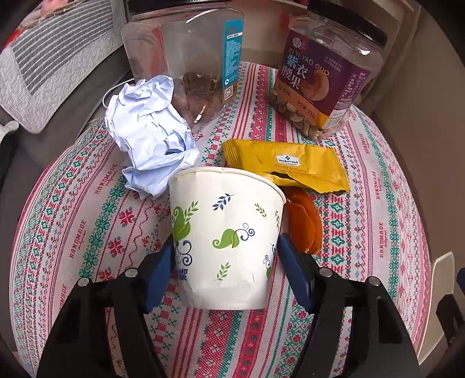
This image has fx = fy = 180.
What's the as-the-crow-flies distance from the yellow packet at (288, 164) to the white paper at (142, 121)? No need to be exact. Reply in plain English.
Measured point to point, the yellow packet at (288, 164) and the white paper at (142, 121) are 5 inches apart.
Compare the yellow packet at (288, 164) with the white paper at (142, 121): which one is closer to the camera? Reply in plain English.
Looking at the yellow packet at (288, 164) and the white paper at (142, 121), what sits nearer the lens is the white paper.
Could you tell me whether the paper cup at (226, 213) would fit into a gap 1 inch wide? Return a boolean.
False
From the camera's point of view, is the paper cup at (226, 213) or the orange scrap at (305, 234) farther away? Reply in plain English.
Comparing the paper cup at (226, 213) and the orange scrap at (305, 234), the more distant object is the orange scrap.
